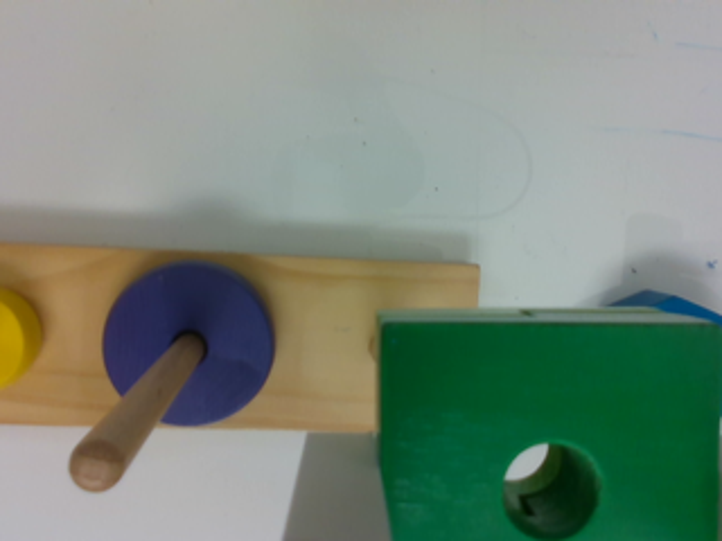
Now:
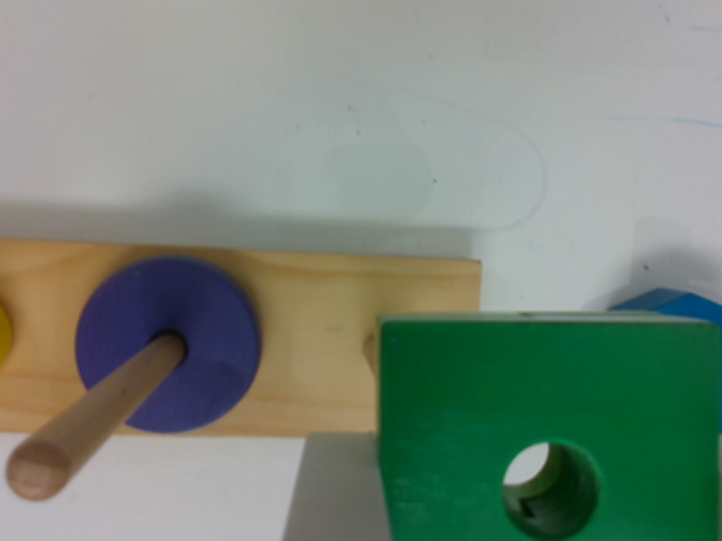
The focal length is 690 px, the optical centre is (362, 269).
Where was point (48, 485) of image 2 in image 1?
[107, 478]
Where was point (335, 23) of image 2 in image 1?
[342, 40]
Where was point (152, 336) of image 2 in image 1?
[174, 337]
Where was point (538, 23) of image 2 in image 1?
[534, 40]
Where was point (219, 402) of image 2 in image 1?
[237, 397]
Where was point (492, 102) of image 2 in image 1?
[491, 115]
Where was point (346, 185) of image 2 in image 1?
[353, 193]
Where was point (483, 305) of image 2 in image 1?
[481, 305]
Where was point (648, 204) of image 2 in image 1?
[636, 210]
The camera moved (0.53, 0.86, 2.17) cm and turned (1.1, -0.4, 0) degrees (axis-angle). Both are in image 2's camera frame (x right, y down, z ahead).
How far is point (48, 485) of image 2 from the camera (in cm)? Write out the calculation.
Same point in image 1: (107, 478)
Lens distortion: small
With the camera's turn undone = (107, 478) rotated by (-1.1, 0.4, 0) degrees = (111, 492)
Parallax in x = 111 − 48 = 63 px
Pixels from centre = 111 − 362 = -251 px
Depth = (focal length × move right − pixels from centre × move ahead) ÷ parallax = (690 × 0.53 − (-251) × 2.17) ÷ 63 = (365.7 − (-544.67)) ÷ 63 = 910.37 ÷ 63 = 14.5 cm
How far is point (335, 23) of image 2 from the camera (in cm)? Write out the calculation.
Same point in image 1: (342, 40)
Lens distortion: small
With the camera's turn undone = (342, 40) rotated by (-1.1, 0.4, 0) degrees = (347, 55)
Parallax in y = 55 − 23 = 32 px
Pixels from centre = 55 − 269 = -214 px
Depth = (focal length × move down − pixels from centre × move ahead) ÷ parallax = (690 × 0.86 − (-214) × 2.17) ÷ 32 = (593.4 − (-464.38)) ÷ 32 = 1057.78 ÷ 32 = 33.1 cm
